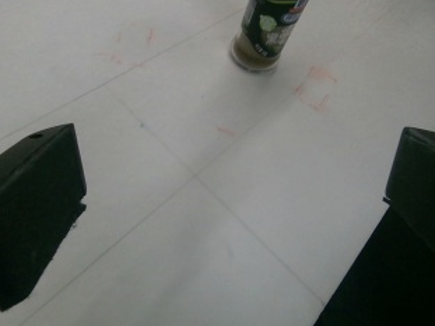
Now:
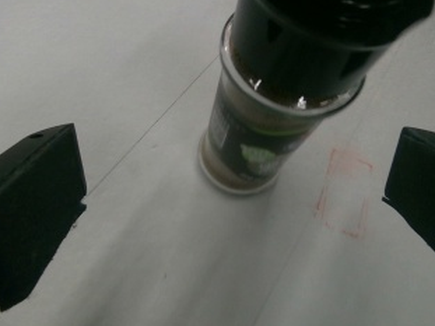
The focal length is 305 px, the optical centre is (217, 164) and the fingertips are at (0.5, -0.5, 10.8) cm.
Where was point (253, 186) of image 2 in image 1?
[262, 65]
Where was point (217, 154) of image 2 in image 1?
[244, 31]
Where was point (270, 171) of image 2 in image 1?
[272, 44]
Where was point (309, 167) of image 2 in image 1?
[296, 70]
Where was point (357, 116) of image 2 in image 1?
[332, 55]
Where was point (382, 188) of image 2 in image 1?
[340, 93]
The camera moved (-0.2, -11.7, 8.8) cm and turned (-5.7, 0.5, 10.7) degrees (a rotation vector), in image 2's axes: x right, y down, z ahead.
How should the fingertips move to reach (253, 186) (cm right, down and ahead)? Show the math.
Match in image 1: (262, 65)
Lens distortion: small
With the camera's turn undone = (262, 65) rotated by (5.7, -0.5, -10.7) degrees = (238, 24)
Shift in y = 24 - 186 = -162 px
Pixels from centre = 24 - 164 = -140 px
Depth = (focal length × move down - pixels from centre × move ahead) / shift = (305 × (-11.7) - (-140) × 8.8) / (-162) = (-3568.5 - (-1232)) / (-162) = -2336.5 / (-162) = 14.4 cm
Right of the camera = (x - centre x) × depth / focal length = (253 - 217) × 14.4 / 305 = 1.7 cm
Down from the camera = (y - centre y) × depth / focal length = (186 - 164) × 14.4 / 305 = 1.0 cm
Offset = (right, down, depth) - fingertips = (1.7, 1.0, 14.4) - (0.5, -0.5, 10.8) = (1.2, 1.5, 3.6) cm
Between the fingers? no
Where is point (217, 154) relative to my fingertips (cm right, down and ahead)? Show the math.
Match in image 1: (244, 31)
Lens distortion: small
With the camera's turn undone = (244, 31) rotated by (5.7, -0.5, -10.7) degrees = (213, -9)
Shift in y = -9 - 154 = -163 px
Pixels from centre = -9 - 164 = -173 px
Depth = (focal length × move down - pixels from centre × move ahead) / shift = (305 × (-11.7) - (-173) × 8.8) / (-163) = (-3568.5 - (-1522.4)) / (-163) = -2046.1 / (-163) = 12.6 cm
Right of the camera = (x - centre x) × depth / focal length = (217 - 217) × 12.6 / 305 = 0.0 cm
Down from the camera = (y - centre y) × depth / focal length = (154 - 164) × 12.6 / 305 = -0.4 cm
Offset = (right, down, depth) - fingertips = (0.0, -0.4, 12.6) - (0.5, -0.5, 10.8) = (-0.5, 0.1, 1.8) cm
Between the fingers? no
